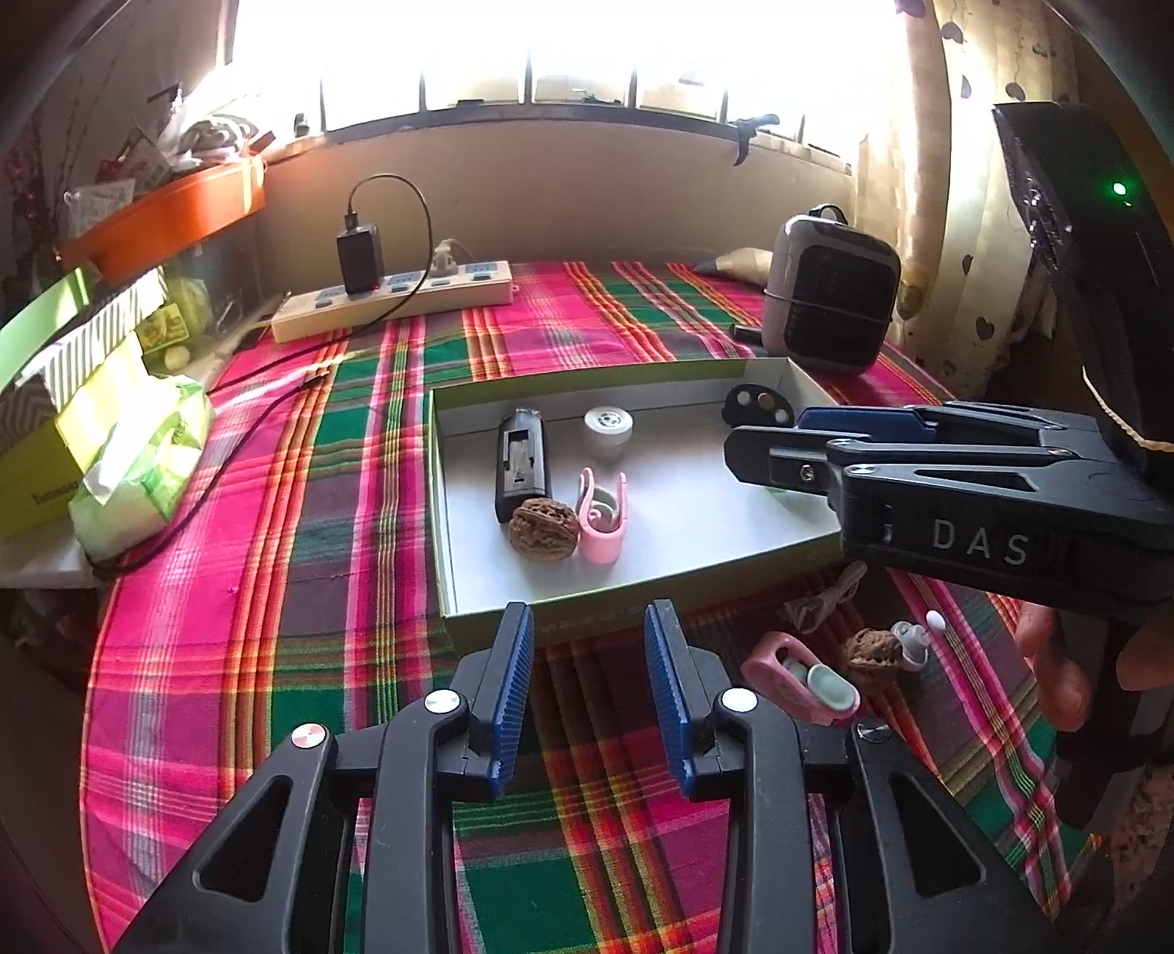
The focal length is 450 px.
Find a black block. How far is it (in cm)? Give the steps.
Pixel: (523, 463)
Edge pixels: (496, 468), (546, 462)
Size in the image = √((546 − 496)² + (468 − 462)²) = 50 px
Real size ≈ 2.4 cm
Distance = focal length × real size / size in the image = 450 × 2.4 / 50 = 21.6 cm
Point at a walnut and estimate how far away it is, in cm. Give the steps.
Pixel: (544, 529)
Edge pixels: (508, 529), (579, 529)
Size in the image = 579 − 508 = 71 px
Real size ≈ 3.0 cm
Distance = focal length × real size / size in the image = 450 × 3.0 / 71 = 19.0 cm
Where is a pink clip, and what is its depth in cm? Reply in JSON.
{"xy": [604, 518], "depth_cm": 20.8}
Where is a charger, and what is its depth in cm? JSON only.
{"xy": [359, 258], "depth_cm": 35.1}
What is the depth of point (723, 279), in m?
0.51
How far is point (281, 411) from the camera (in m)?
0.27
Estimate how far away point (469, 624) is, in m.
0.14
